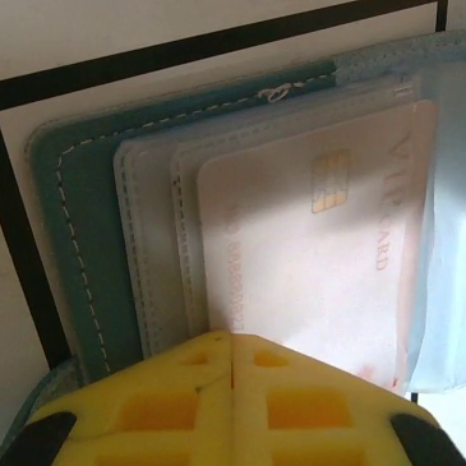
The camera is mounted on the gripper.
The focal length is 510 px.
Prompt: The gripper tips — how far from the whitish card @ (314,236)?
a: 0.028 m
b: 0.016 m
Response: a

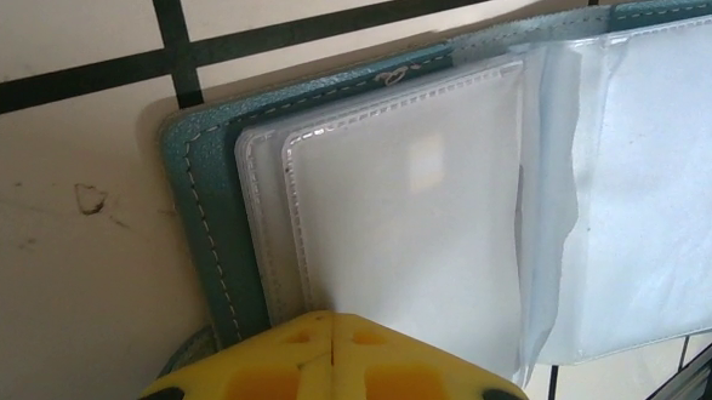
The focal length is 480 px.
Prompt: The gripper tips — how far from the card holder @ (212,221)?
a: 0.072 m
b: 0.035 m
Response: b

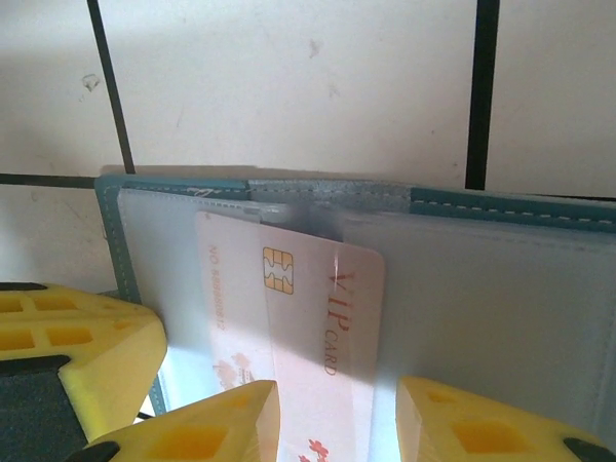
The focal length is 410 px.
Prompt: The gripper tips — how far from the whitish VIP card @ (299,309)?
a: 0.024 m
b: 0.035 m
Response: a

